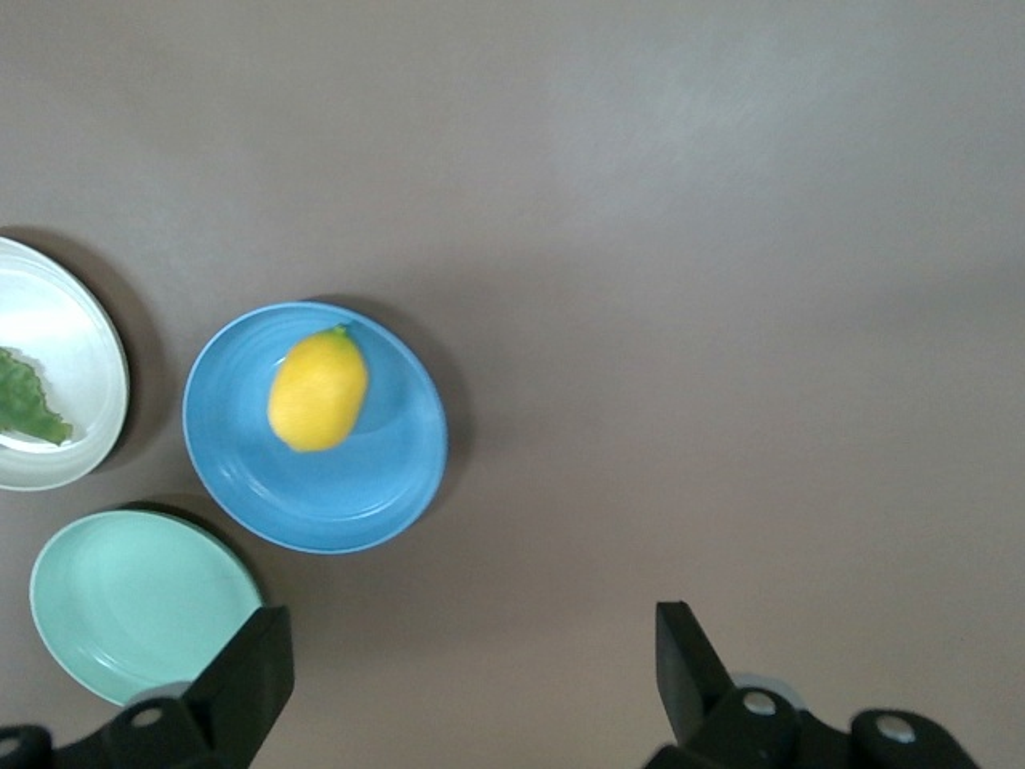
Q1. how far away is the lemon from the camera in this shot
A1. From the viewpoint of this photo, the lemon is 41.6 cm away.

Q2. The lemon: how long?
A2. Judging from the image, the lemon is about 9.2 cm long.

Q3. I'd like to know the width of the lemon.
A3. To fit around the lemon, the fingers should spread 5.9 cm.

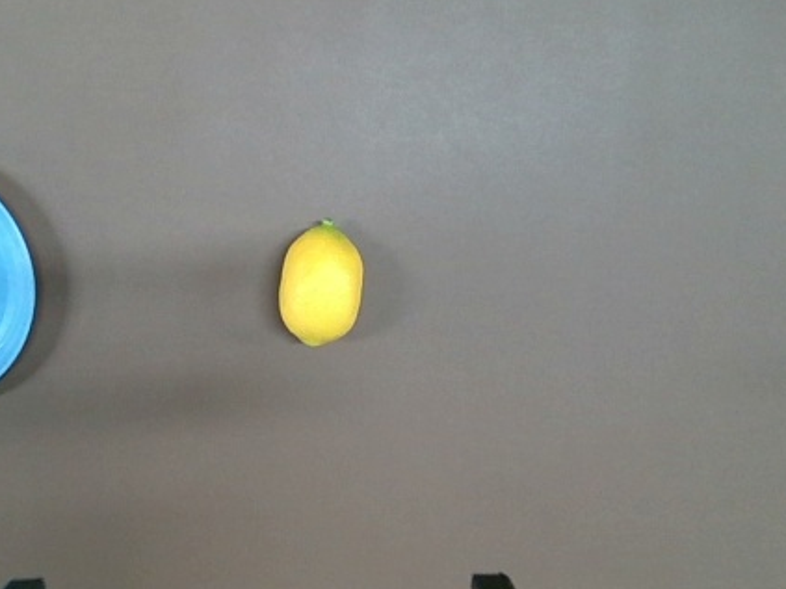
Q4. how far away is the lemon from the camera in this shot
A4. From the viewpoint of this photo, the lemon is 50.4 cm away.

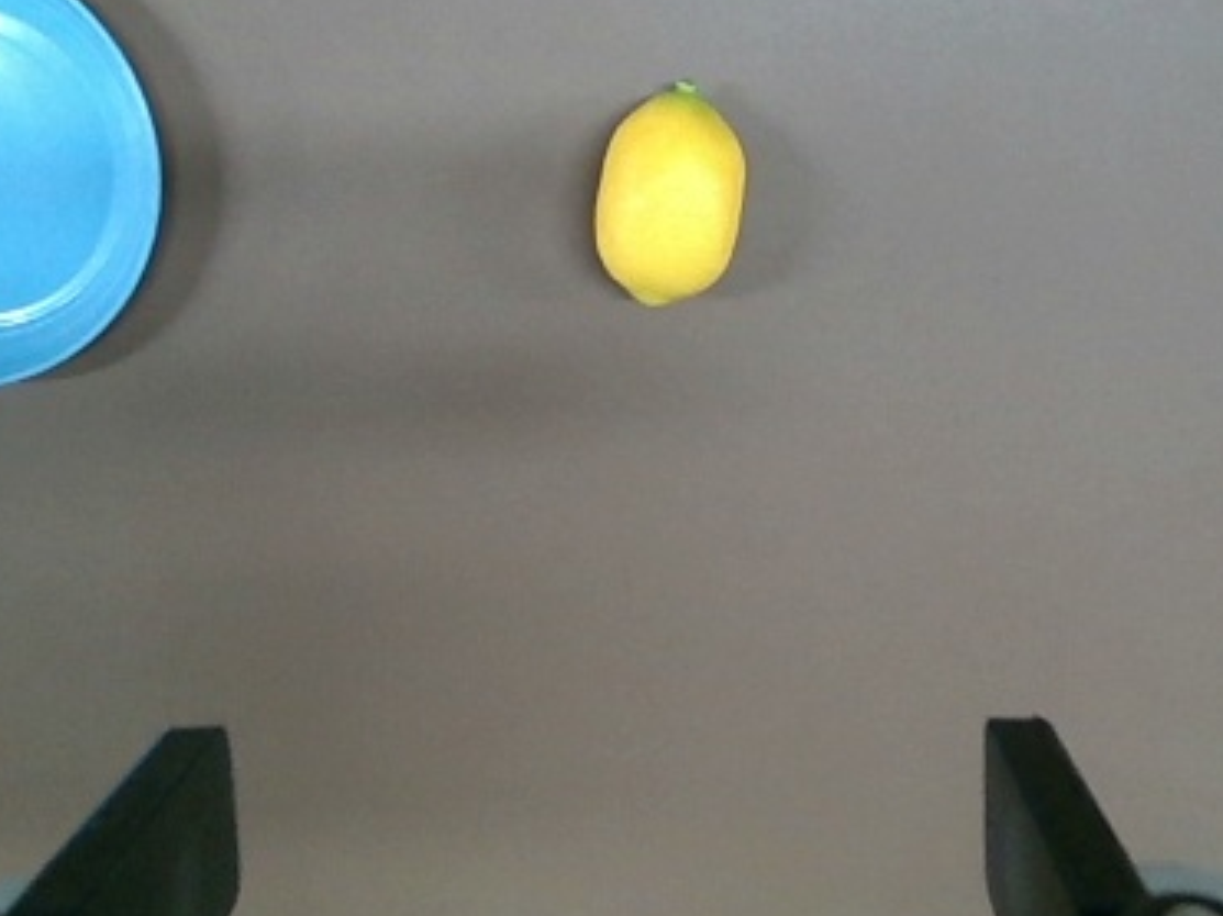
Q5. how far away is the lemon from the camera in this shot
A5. From the viewpoint of this photo, the lemon is 50.3 cm away.

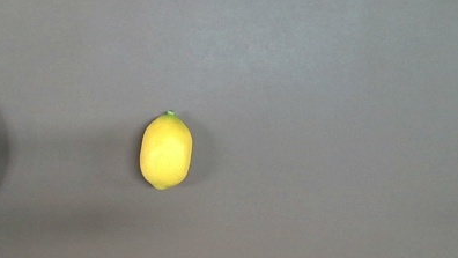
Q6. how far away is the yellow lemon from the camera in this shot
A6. From the viewpoint of this photo, the yellow lemon is 50.4 cm away.

